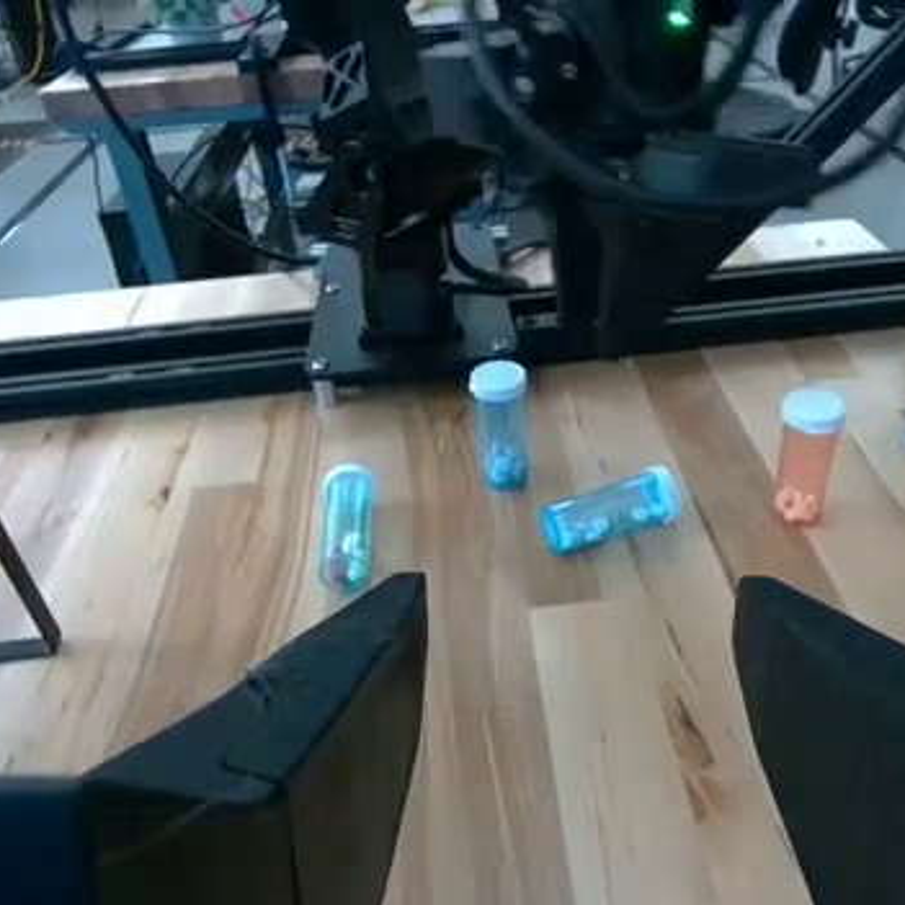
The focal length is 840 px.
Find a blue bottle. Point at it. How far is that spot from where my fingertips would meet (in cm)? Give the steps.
Where the fingertips would meet: at (598, 617), depth ≈ 11.0 cm
Blue bottle: at (501, 375), depth ≈ 39.5 cm
Forward = object depth - fingertip depth = 39.5 - 11.0 = 28.5 cm
Right of the fingertips ≈ -1.9 cm
Down from the fingertips ≈ -6.4 cm
Total distance = √(forward² + right² + down²) = √(28.5² + (-1.9)² + (-6.4)²) = 29.3 cm
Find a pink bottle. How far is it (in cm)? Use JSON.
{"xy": [810, 411], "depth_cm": 35.5}
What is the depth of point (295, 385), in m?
0.507
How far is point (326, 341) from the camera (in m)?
0.508
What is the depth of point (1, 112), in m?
4.595
